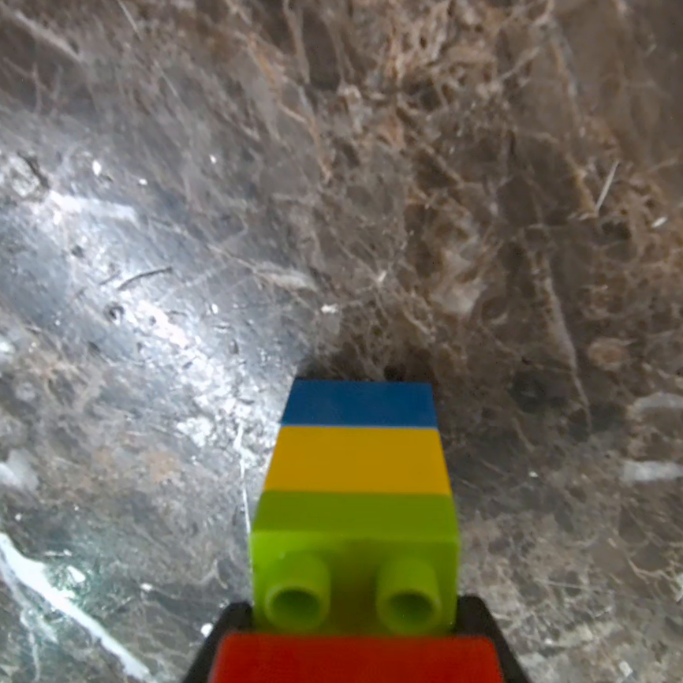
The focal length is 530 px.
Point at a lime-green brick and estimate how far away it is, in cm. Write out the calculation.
Position in the image: (353, 556)
Opposite edges: (251, 561), (457, 566)
Apparent size = √((457 - 251)² + (566 - 561)²) = 206 px
Physical size ≈ 3.2 cm
Distance from the camera = focal length × physical size / apparent size = 530 × 3.2 / 206 = 8.2 cm
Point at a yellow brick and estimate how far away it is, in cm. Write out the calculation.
Position in the image: (390, 460)
Opposite edges: (272, 458), (444, 462)
Apparent size = √((444 - 272)² + (462 - 458)²) = 172 px
Physical size ≈ 3.1 cm
Distance from the camera = focal length × physical size / apparent size = 530 × 3.1 / 172 = 9.6 cm
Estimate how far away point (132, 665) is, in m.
0.16
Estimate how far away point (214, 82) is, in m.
0.10
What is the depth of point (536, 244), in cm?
11.2
